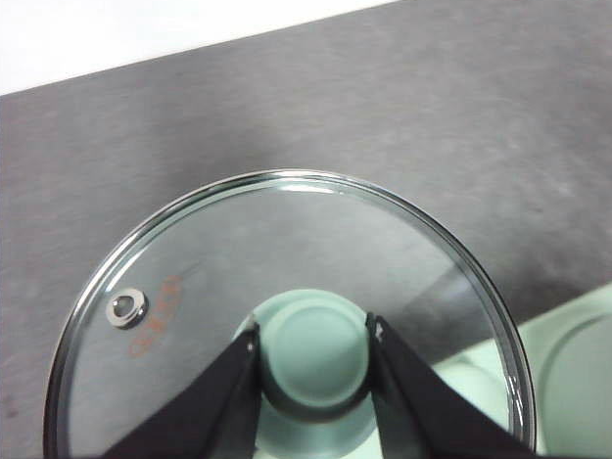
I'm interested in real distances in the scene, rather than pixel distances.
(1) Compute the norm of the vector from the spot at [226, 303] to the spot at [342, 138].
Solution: 29.5cm.
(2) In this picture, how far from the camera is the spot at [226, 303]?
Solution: 16.8cm.
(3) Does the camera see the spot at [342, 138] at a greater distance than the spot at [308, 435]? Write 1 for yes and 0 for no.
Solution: 1
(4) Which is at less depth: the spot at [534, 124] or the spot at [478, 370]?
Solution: The spot at [478, 370].
